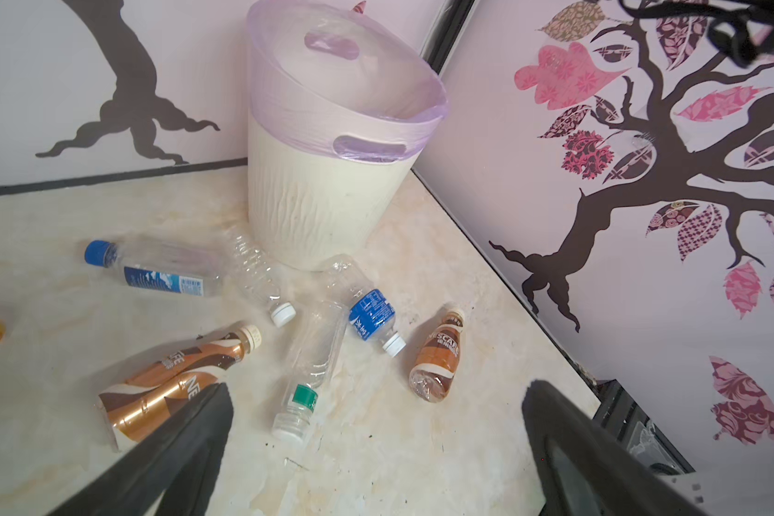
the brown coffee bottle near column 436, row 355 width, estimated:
5.9 centimetres
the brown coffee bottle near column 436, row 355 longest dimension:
16.1 centimetres
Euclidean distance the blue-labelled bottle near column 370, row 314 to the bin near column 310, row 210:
16.9 centimetres
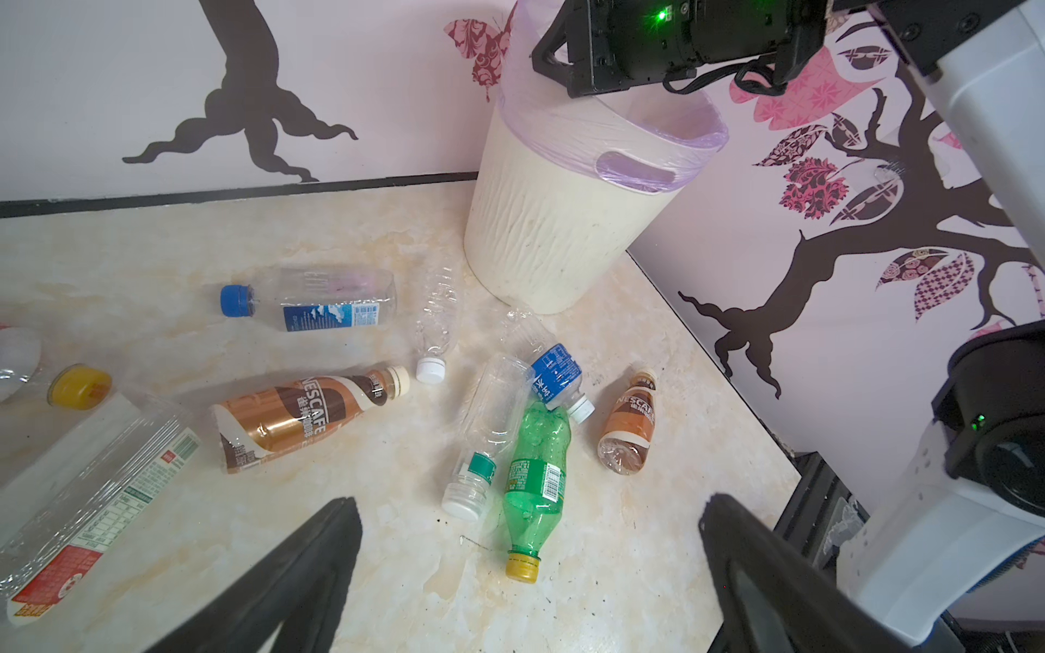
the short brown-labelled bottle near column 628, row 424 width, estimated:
5.8 centimetres
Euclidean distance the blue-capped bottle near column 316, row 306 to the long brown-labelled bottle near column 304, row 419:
11.5 centimetres
